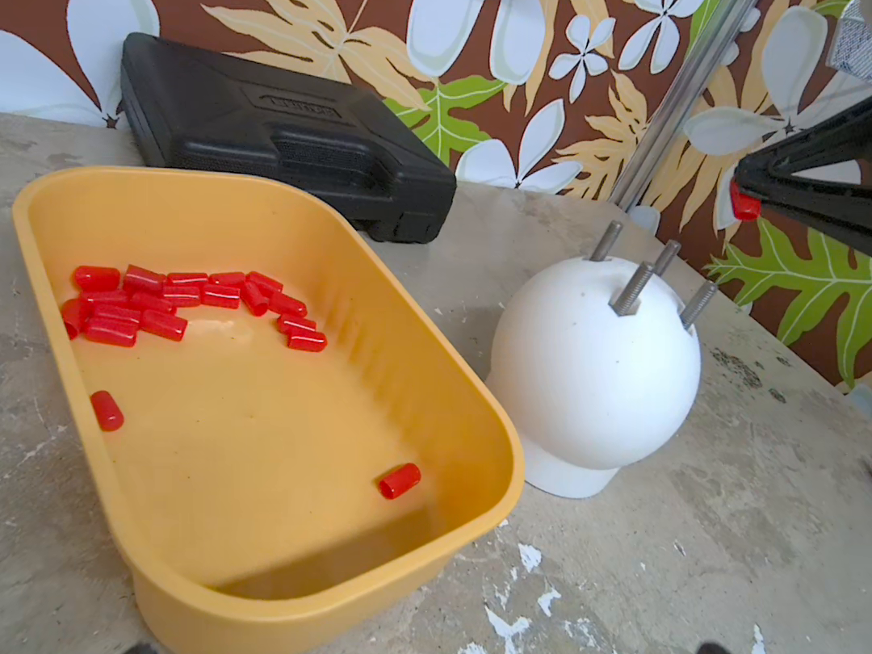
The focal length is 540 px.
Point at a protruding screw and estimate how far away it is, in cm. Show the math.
Pixel: (623, 303)
Edge pixels: (617, 313), (652, 266)
Size in the image = sqrt((652 - 617)**2 + (313 - 266)**2) = 59 px
Real size ~ 2.8 cm
Distance from the camera = focal length * real size / size in the image = 540 * 2.8 / 59 = 25.6 cm
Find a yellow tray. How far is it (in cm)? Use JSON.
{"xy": [268, 548], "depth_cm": 23.3}
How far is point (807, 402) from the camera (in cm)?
56.4
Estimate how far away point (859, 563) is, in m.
0.393
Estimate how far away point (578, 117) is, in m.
0.747
